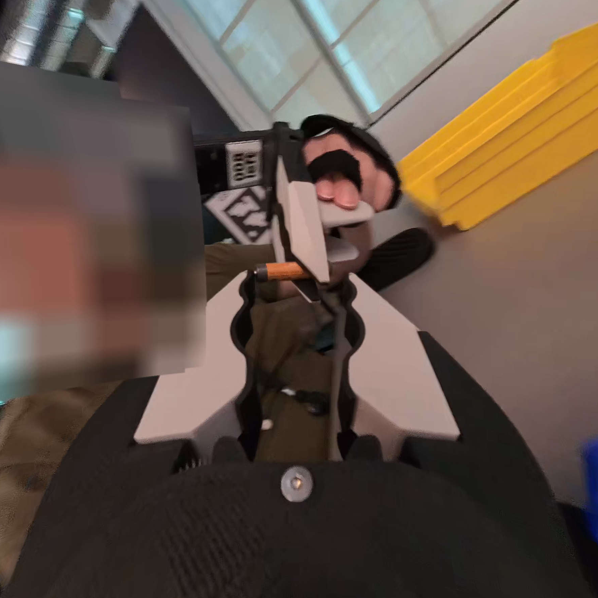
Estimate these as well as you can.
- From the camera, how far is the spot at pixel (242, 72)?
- 245.5cm
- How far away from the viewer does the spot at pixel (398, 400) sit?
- 6.9cm
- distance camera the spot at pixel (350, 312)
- 10.2cm
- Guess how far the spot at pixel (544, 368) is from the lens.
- 21.1cm
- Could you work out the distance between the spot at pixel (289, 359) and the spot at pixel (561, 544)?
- 40.6cm
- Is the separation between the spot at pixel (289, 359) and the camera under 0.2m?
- no
